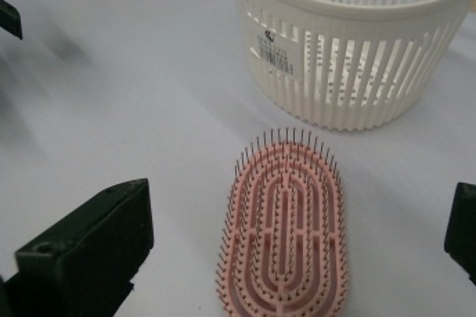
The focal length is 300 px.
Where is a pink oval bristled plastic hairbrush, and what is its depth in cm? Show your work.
Pixel: (284, 266)
Opposite edges: (224, 230), (343, 230)
Apparent size = 343 - 224 = 119 px
Physical size ≈ 7.3 cm
Depth = focal length · physical size / apparent size = 300 · 7.3 / 119 = 18.4 cm
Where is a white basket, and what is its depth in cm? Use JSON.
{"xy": [345, 54], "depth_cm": 16.5}
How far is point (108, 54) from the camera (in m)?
0.30
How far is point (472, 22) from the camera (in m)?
0.28
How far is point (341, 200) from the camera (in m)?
0.19
